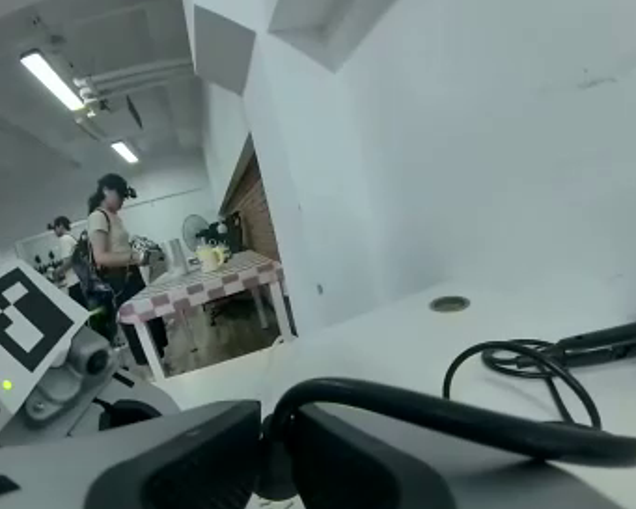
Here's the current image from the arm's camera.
Tell me: the spot at column 448, row 340 or the spot at column 383, row 99, which is nearer the camera?
the spot at column 448, row 340
Tell me the distance from the camera to the spot at column 325, row 370.
about 35.9 cm
The spot at column 144, row 170 or the spot at column 334, row 172: which one is farther away from the camera?
the spot at column 144, row 170
